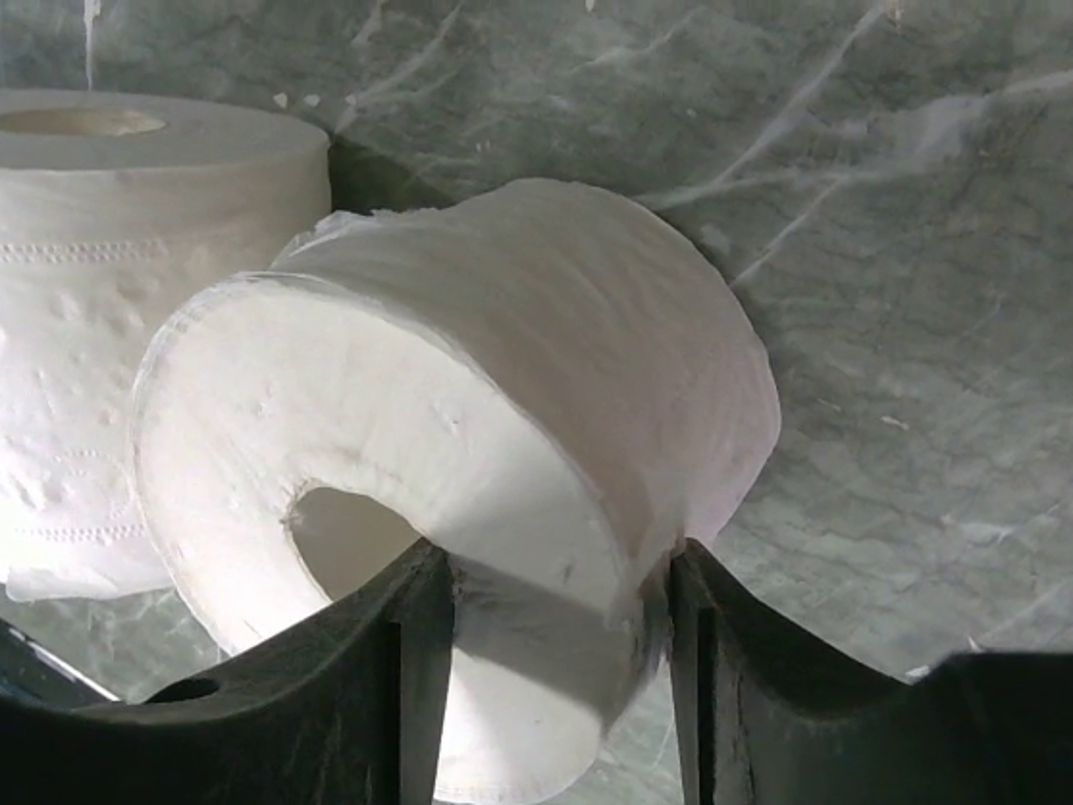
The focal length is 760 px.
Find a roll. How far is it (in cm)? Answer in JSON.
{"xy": [515, 376], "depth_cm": 11.7}
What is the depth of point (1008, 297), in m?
0.174
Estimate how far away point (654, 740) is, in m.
0.285
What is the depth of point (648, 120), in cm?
18.4
